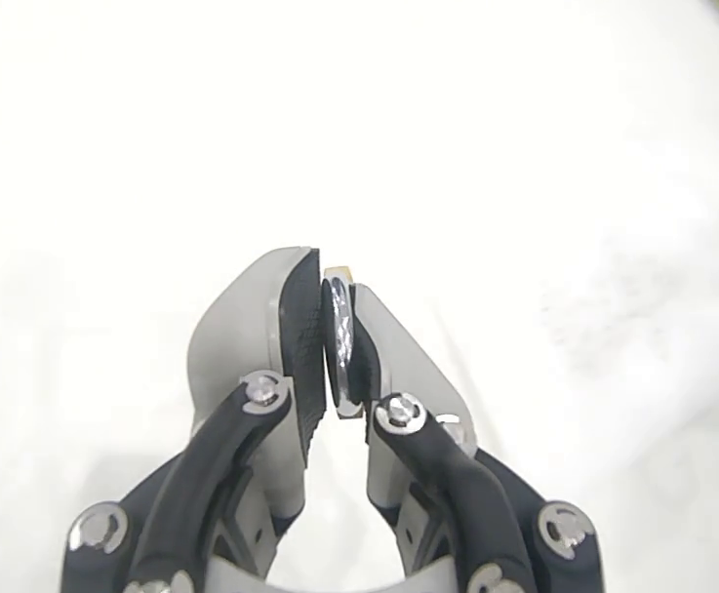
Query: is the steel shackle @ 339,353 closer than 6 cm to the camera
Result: no
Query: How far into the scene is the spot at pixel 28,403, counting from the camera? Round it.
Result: 18 cm
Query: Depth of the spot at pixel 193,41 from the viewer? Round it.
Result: 26 cm
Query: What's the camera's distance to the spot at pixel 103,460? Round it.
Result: 18 cm
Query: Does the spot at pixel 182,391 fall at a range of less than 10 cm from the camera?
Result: no
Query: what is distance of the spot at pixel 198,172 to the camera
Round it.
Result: 24 cm
